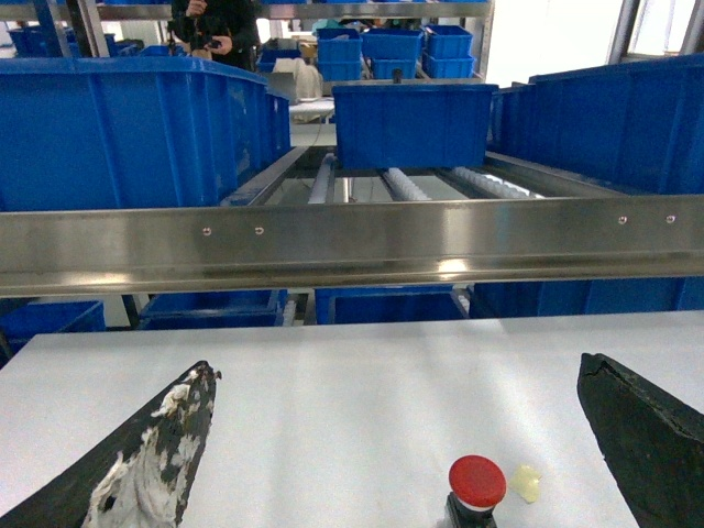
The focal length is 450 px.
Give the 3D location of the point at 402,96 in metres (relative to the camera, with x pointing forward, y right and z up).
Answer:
(0.902, 0.081, 0.362)

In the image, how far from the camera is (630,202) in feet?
1.617

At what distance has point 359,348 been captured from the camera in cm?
54.8

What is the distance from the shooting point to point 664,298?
89.8cm

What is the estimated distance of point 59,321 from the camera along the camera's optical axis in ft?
4.286

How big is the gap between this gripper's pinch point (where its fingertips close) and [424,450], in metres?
0.348

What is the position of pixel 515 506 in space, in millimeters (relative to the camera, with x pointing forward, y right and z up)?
(361, 125, -191)

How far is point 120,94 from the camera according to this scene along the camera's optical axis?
1.413ft

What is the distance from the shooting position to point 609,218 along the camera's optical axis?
500mm

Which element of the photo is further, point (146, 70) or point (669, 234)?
point (669, 234)

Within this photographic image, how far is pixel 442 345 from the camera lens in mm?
549

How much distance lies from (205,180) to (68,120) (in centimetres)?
13.7

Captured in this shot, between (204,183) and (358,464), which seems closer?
(358,464)

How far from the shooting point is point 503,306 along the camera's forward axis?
100.9cm

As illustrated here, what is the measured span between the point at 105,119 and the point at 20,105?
7.7 cm

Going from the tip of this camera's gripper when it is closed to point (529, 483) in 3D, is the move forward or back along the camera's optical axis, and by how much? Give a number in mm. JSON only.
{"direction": "forward", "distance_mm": 279}

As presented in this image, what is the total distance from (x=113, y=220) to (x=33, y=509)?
1.521 ft

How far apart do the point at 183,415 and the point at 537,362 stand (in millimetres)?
505

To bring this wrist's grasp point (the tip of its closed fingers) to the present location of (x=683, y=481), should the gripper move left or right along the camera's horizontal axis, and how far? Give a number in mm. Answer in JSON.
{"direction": "right", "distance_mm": 45}

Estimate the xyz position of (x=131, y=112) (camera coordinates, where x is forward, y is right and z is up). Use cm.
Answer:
(43.9, -22.9, 16.0)

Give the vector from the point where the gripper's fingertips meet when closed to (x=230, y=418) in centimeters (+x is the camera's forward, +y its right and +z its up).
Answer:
(34.8, -14.1, -12.4)

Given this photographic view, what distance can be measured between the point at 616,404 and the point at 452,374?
16.81 inches

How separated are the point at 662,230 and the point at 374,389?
0.378m

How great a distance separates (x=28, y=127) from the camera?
43.8 centimetres

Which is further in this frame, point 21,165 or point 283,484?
point 21,165

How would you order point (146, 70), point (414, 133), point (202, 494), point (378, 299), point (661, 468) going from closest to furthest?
point (661, 468) < point (202, 494) < point (146, 70) < point (414, 133) < point (378, 299)

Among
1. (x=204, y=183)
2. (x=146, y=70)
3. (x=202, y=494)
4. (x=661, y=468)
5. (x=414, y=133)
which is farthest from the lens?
(x=414, y=133)
